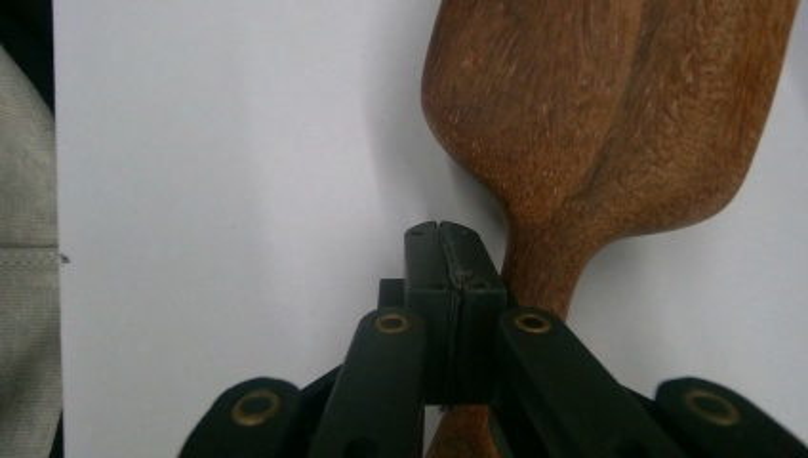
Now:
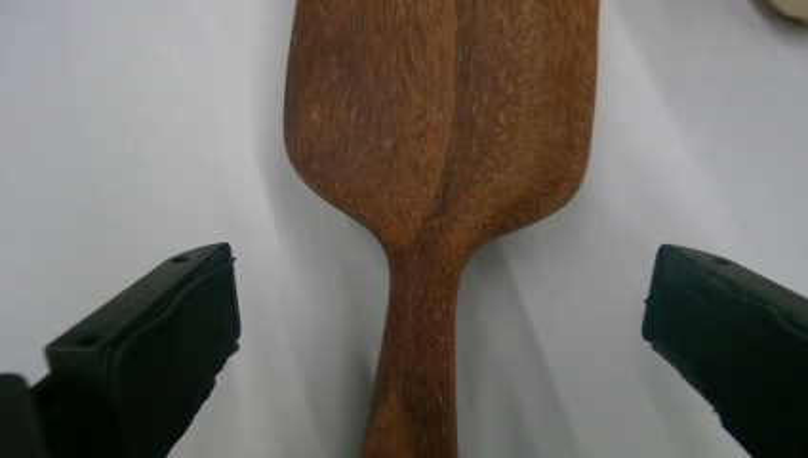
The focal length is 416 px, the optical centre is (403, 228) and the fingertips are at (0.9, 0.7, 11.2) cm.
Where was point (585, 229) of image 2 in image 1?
[707, 252]
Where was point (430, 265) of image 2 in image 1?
[560, 250]
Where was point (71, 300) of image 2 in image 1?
[158, 239]
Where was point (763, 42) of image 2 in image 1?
out of view
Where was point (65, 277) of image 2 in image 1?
[154, 214]
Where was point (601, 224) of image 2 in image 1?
[723, 249]
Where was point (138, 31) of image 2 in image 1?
out of view
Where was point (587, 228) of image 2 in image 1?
[709, 250]
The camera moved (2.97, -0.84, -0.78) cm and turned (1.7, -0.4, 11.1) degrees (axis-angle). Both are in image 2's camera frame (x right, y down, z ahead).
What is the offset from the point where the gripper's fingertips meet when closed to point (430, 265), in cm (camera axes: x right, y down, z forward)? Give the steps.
Match in image 1: (560, 250)
Lens distortion: small
Without the rotation = (560, 250) rotated by (-1.7, 0.4, -11.1) degrees = (566, 231)
Shift in x = 566 - 430 = 136 px
Pixels from centre = 566 - 403 = 163 px
Depth = (focal length * move right - pixels from centre * move ahead) / shift = (416 * 2.97 - 163 * (-0.78)) / 136 = (1235.52 - (-127.14)) / 136 = 1362.66 / 136 = 10.0 cm
Right of the camera = (x - centre x) * depth / focal length = (430 - 403) * 10.0 / 416 = 0.6 cm
Down from the camera = (y - centre y) * depth / focal length = (265 - 228) * 10.0 / 416 = 0.9 cm
From the fingertips = (right, down, depth) - fingertips = (0.6, 0.9, 10.0) - (0.9, 0.7, 11.2) = (-0.3, 0.2, -1.2) cm
Is that point where the fingertips would close? yes
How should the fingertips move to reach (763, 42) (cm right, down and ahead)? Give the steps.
Match in image 1: out of view, so can't triangulate
Depth ≈ 15.4 cm
Right of the camera = (x - centre x) * depth / focal length = (763 - 403) * 15.4 / 416 = 13.3 cm
Down from the camera = (y - centre y) * depth / focal length = (42 - 228) * 15.4 / 416 = -6.9 cm
From the fingertips = (right, down, depth) - fingertips = (13.3, -6.9, 15.4) - (0.9, 0.7, 11.2) = (12.4, -7.6, 4.2) cm
Is that point where the fingertips would close? no
